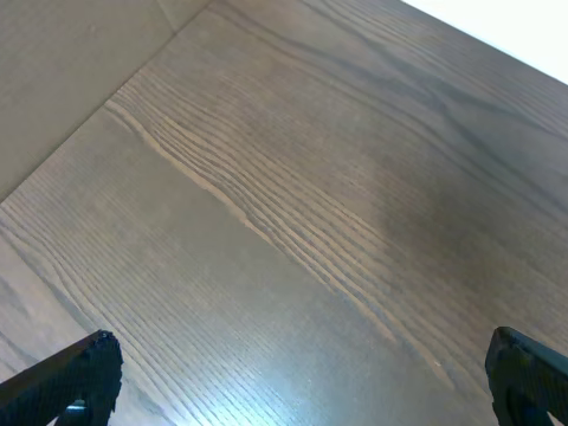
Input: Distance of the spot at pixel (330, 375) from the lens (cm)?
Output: 36.1cm.
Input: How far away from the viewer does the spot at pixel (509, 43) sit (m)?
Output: 0.445m.
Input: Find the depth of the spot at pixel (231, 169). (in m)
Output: 0.446m.
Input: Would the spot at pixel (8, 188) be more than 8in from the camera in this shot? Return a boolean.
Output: True
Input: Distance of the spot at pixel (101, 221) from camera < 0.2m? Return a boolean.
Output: False
